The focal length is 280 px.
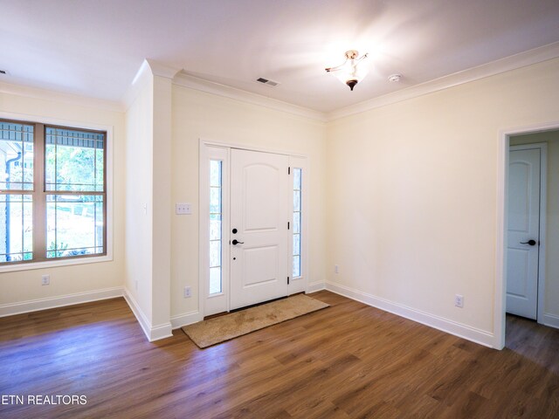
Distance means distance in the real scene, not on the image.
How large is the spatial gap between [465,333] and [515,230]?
1.61 metres

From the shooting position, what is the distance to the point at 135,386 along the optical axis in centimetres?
222

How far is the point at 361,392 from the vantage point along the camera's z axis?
7.20 ft

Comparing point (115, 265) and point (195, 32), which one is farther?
point (115, 265)

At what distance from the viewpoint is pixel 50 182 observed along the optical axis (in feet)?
12.4

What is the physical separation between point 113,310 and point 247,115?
313 centimetres

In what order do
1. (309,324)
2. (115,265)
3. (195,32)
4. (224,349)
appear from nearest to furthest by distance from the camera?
(195,32)
(224,349)
(309,324)
(115,265)

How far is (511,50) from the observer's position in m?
2.55

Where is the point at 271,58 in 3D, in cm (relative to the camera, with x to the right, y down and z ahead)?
(-8, -148, 275)

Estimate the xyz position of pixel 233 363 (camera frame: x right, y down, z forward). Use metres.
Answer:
(-0.42, 1.40, 2.54)

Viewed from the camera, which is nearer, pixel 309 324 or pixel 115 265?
pixel 309 324

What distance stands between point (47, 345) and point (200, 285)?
1.55 metres

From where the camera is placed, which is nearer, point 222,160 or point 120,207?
point 222,160

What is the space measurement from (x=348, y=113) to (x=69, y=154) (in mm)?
4051

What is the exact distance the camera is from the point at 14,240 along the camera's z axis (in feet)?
11.7

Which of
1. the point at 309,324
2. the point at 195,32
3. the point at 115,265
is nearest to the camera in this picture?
the point at 195,32

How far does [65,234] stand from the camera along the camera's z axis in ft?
12.8

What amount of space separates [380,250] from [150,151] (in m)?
3.11

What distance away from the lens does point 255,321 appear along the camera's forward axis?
337 centimetres

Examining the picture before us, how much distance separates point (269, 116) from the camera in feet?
12.9

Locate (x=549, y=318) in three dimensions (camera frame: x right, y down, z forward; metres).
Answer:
(3.21, 1.29, 3.33)

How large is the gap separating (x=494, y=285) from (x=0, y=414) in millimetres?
4245

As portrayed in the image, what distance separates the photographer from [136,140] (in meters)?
3.50
